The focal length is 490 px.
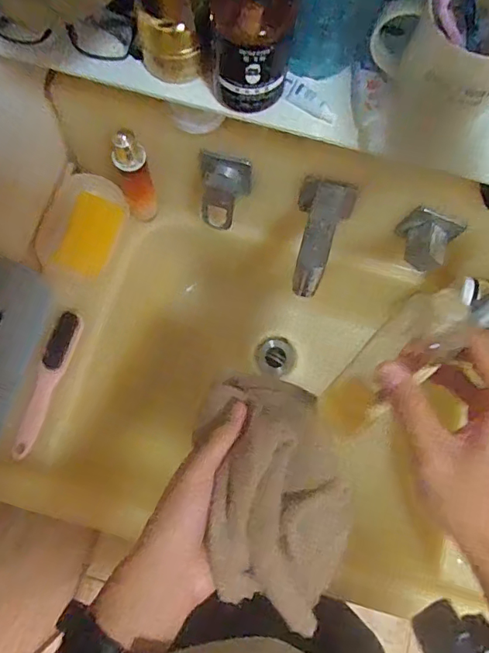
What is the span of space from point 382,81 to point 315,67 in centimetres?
5.8

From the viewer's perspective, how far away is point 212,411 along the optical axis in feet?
1.27

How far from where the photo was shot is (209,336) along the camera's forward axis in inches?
30.46

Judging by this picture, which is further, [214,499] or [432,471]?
[214,499]

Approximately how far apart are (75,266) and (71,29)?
11.29 inches

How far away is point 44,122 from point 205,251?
29.2 centimetres

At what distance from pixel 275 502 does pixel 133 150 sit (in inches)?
15.68

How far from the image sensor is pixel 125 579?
332 millimetres

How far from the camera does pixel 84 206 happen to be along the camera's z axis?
643mm

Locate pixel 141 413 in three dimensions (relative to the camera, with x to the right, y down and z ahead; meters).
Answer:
(-0.147, 0.125, 0.697)

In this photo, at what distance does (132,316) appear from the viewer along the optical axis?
2.220 feet

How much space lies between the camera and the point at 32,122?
0.52m

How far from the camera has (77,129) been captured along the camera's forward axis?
1.888 ft

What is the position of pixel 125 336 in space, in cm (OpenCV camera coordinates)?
(-16.4, 1.4, 66.8)

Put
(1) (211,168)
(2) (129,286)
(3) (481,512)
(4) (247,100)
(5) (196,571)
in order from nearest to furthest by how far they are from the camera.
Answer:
(3) (481,512) < (5) (196,571) < (4) (247,100) < (1) (211,168) < (2) (129,286)

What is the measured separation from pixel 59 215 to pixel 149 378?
0.25m

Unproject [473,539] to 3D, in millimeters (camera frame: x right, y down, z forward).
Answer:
(128, 119, 273)

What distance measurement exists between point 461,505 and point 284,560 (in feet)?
0.43

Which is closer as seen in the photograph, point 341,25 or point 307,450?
point 307,450

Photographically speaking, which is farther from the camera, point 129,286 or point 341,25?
point 129,286

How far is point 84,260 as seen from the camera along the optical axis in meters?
0.62

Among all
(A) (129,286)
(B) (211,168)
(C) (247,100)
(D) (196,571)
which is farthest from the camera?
(A) (129,286)

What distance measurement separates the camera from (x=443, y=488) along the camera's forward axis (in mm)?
277
